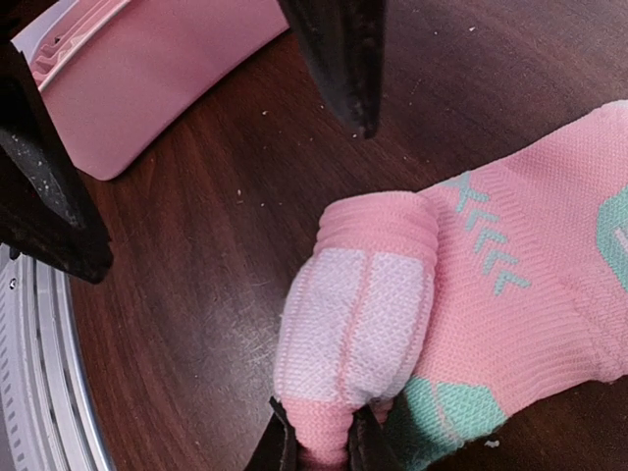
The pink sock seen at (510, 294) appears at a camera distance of three inches.
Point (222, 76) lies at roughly seven inches from the camera.
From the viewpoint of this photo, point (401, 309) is three inches away.
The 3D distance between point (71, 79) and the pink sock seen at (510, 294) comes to eight inches.
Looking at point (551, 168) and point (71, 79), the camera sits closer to point (551, 168).
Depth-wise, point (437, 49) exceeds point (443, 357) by two inches.
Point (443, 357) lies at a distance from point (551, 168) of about three inches.
